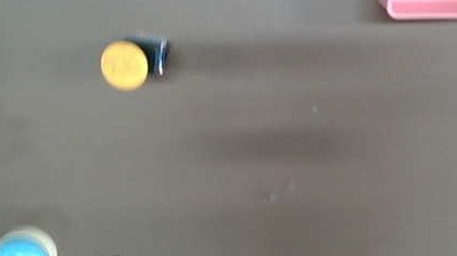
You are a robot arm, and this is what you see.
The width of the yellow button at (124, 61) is 3.8 centimetres.
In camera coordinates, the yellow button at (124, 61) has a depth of 34.2 centimetres.
